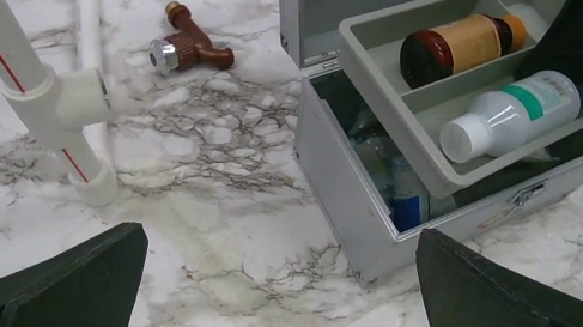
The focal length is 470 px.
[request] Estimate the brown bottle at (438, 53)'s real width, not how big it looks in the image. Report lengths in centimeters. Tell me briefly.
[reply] Maybe 3.4 cm.
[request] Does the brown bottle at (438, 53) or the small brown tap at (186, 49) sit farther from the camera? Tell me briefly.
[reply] The farther one is the small brown tap.
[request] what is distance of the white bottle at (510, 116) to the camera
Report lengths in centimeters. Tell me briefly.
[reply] Its depth is about 29.7 cm.
